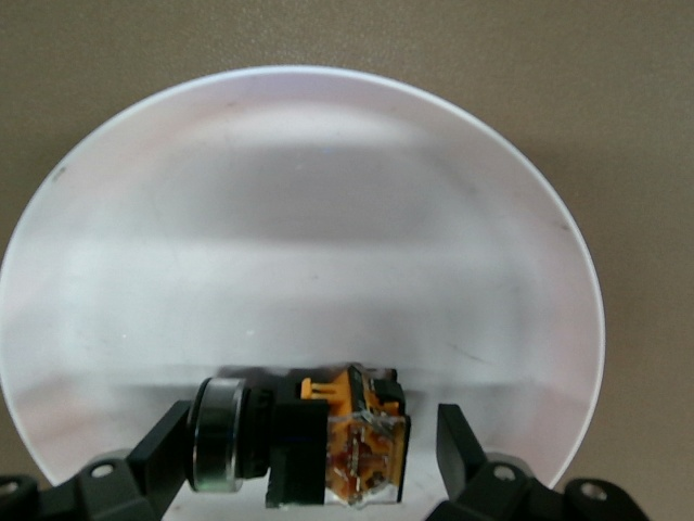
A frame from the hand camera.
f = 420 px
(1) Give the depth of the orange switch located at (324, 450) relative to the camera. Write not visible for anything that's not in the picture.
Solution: 12.6 centimeters
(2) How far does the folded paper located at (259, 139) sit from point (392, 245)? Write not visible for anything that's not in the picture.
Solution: not visible
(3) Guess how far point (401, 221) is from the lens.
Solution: 13.3 centimeters
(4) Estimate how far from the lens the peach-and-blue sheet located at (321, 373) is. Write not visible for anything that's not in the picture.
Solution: not visible
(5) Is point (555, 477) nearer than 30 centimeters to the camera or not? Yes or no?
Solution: yes
